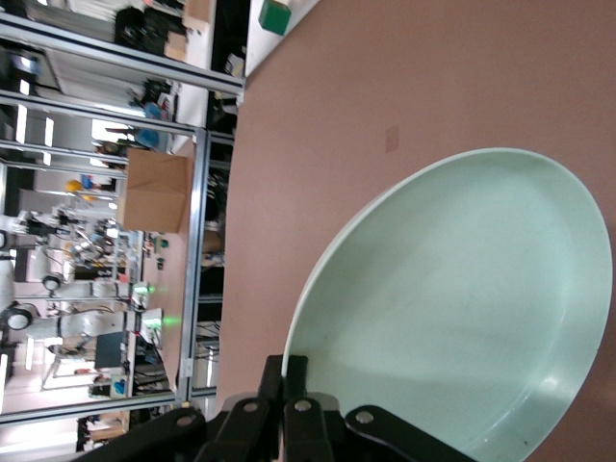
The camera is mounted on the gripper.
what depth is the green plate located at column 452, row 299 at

roughly 7.1 inches

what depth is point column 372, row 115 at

roughly 18.5 inches

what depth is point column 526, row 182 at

roughly 6.4 inches

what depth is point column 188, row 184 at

roughly 62.5 inches

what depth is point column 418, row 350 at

roughly 7.1 inches

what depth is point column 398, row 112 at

roughly 16.8 inches

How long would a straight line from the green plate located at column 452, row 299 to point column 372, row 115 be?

roughly 13.4 inches

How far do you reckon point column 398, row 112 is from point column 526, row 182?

roughly 11.4 inches

